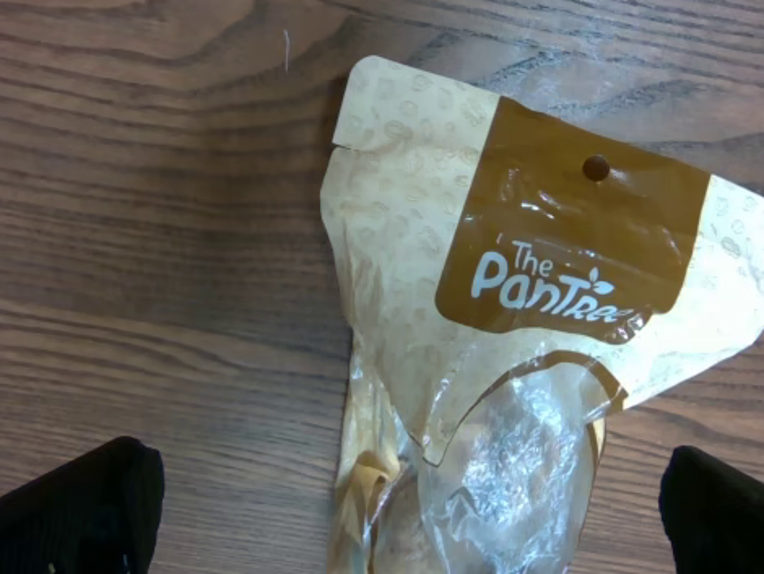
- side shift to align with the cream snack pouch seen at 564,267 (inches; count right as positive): 1.8
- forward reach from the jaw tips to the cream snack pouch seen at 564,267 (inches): 2.5
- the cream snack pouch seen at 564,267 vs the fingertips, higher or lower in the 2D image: higher
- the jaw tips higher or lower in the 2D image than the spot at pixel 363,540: higher
